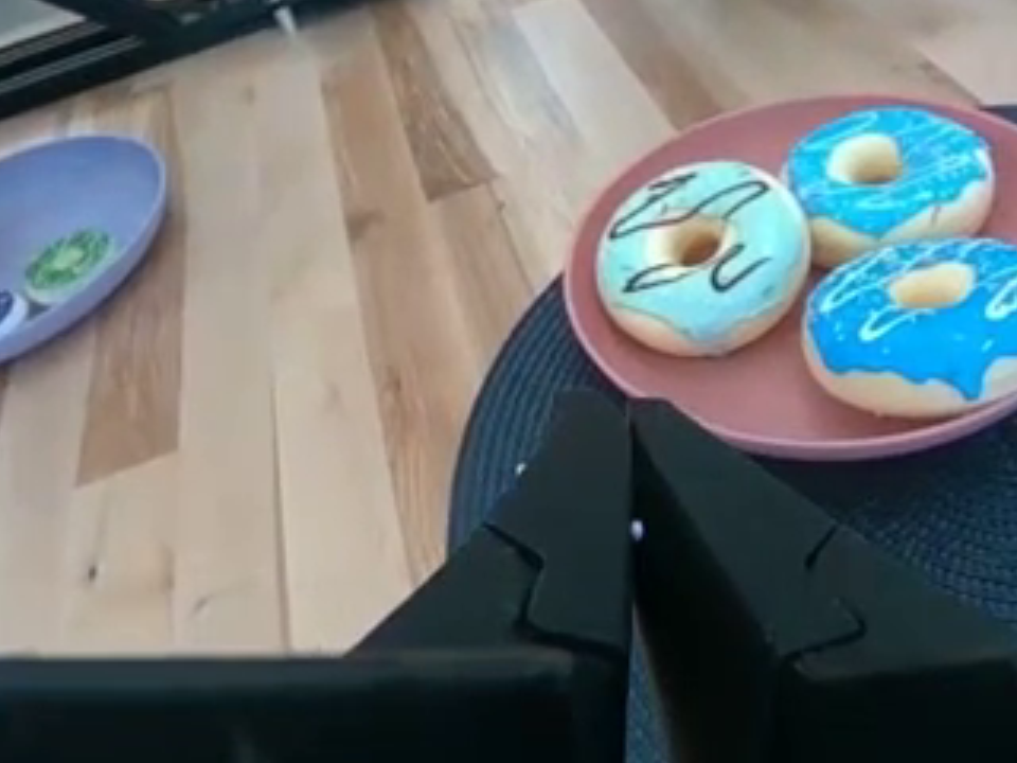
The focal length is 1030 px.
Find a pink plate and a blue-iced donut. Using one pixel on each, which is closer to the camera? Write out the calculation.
Pink plate: at (751, 392), depth ≈ 36.1 cm
Blue-iced donut: at (891, 170), depth ≈ 40.3 cm
Comparison: 36.1 < 40.3
Closer to the camera: pink plate
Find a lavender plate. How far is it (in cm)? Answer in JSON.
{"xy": [87, 182], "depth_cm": 59.9}
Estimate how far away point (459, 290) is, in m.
0.462
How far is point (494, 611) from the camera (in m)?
0.062
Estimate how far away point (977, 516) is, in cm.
31.2
